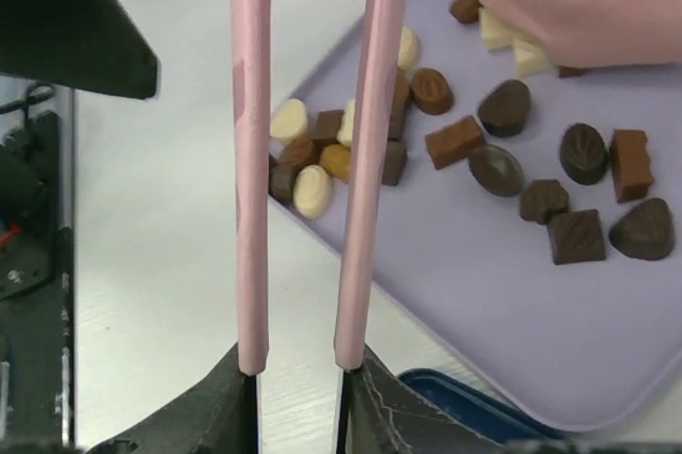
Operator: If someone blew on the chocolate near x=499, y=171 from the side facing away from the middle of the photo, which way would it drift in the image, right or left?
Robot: left
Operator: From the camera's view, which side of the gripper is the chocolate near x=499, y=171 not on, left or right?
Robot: left
